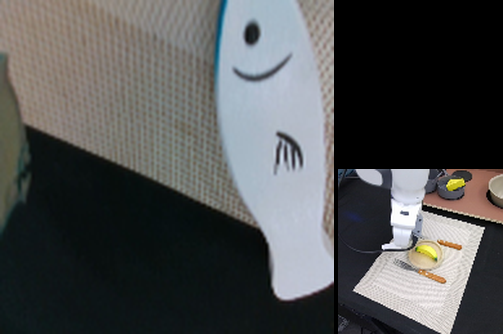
I want to know how far pixel (29, 288) is from the camera.
Answer:
14.7 cm
Need depth of pixel (24, 293) from the camera.
Answer:
14.7 cm
Pixel (24, 298) is how far from the camera?
Answer:
14.8 cm
Quick check: how far is pixel (29, 288) from pixel (24, 293)?
Answer:
0.3 cm
